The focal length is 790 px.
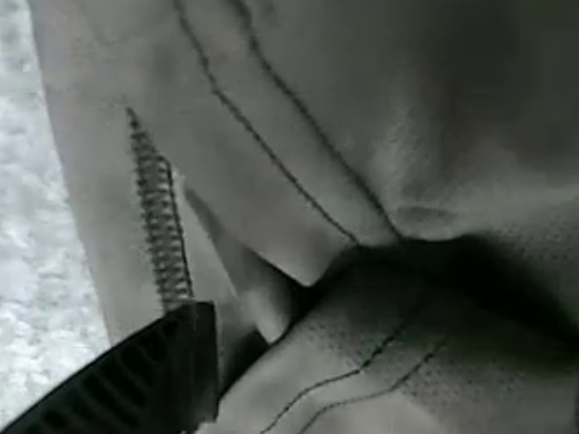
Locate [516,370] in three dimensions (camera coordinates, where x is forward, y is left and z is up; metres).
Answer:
(0.131, -0.037, -0.025)

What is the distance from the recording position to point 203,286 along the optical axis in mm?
137

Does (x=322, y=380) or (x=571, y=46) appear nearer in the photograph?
(x=571, y=46)

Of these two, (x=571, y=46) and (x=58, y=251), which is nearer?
(x=571, y=46)

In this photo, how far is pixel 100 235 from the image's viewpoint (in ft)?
0.43

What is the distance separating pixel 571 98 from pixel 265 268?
5.4 cm

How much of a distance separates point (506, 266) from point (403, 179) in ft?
0.09

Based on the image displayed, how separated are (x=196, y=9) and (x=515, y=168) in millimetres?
49

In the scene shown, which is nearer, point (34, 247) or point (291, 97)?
point (291, 97)

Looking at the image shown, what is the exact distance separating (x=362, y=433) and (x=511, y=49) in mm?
79

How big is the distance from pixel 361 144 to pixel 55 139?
0.05 meters

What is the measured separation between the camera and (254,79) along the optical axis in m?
0.11

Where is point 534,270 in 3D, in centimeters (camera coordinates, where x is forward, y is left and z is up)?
(12.7, -3.8, -0.8)

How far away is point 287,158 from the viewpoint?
0.386 ft

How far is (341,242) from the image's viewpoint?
0.13m

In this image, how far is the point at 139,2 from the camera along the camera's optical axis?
0.337 feet

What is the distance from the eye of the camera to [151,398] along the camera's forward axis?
0.349 feet

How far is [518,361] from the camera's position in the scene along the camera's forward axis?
131 millimetres

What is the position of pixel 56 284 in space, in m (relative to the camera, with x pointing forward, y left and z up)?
(0.146, 0.043, -0.013)

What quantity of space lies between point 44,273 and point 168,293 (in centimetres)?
2.5

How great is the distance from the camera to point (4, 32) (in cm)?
10.8
